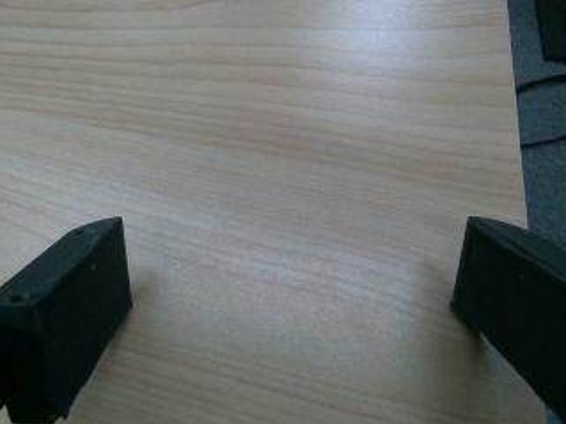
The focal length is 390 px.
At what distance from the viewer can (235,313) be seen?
9.9cm

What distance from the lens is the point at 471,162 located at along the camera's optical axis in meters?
0.125

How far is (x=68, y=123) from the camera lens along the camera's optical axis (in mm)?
125

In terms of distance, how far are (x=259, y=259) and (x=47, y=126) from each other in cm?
8.5

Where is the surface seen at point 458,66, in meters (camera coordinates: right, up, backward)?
(0.064, 0.054, -0.145)

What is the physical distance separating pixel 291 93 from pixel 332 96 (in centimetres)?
1.4

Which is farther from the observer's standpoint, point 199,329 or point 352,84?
point 352,84

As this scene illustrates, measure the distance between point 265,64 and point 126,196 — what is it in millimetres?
70

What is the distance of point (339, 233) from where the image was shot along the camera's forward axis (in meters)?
0.111

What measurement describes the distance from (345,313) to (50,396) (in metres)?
0.067

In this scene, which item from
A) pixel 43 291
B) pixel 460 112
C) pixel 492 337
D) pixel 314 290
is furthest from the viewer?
pixel 460 112

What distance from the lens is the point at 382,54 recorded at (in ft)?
0.482

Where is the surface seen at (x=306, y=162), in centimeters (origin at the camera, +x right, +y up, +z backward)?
(0.7, 1.6, -12.2)

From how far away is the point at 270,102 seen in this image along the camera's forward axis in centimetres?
13.3

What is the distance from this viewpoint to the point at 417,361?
3.78 inches

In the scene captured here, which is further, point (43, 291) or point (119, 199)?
point (119, 199)

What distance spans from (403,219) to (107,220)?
0.263 feet

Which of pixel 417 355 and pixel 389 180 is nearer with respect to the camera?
pixel 417 355

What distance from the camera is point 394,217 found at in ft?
0.376

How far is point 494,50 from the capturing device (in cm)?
15.1

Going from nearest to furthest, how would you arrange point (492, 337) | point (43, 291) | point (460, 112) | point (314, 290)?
point (43, 291)
point (492, 337)
point (314, 290)
point (460, 112)

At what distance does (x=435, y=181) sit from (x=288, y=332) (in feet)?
0.212

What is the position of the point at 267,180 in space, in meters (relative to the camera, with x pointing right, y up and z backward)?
(-0.005, 0.010, -0.118)
